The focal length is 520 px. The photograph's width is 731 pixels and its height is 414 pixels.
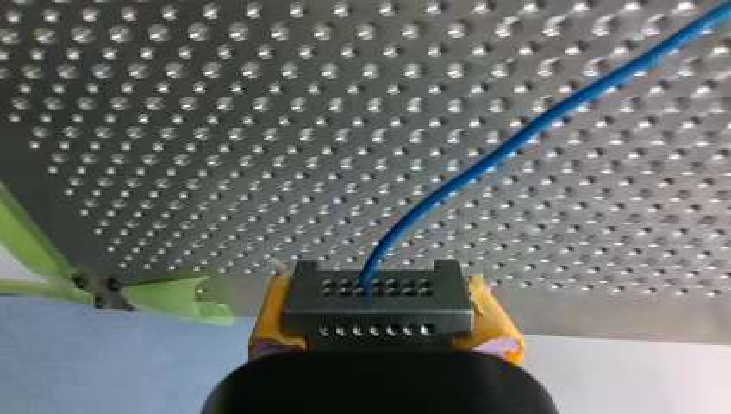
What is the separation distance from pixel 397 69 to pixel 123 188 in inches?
8.15

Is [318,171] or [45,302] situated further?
[45,302]

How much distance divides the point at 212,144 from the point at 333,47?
0.334 ft

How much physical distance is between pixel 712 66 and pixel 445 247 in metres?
0.177

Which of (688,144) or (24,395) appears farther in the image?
(24,395)

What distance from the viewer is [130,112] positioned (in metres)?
0.295

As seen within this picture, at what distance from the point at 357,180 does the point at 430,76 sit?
83 millimetres

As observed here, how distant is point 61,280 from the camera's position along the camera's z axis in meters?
0.450

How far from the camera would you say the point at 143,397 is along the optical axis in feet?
2.009

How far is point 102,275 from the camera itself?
43.2 cm

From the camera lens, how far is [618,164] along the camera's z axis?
27.8cm

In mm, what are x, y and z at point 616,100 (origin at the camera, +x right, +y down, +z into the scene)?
(119, -58, 249)

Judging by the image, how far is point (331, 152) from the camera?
0.979 feet

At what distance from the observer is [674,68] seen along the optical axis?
0.233 metres

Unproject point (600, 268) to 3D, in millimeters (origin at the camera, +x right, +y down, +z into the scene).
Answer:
(153, 31, 343)

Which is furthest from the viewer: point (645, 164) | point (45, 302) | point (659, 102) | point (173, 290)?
point (45, 302)

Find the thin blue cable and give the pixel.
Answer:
[537,130]

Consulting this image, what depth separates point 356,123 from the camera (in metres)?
0.278
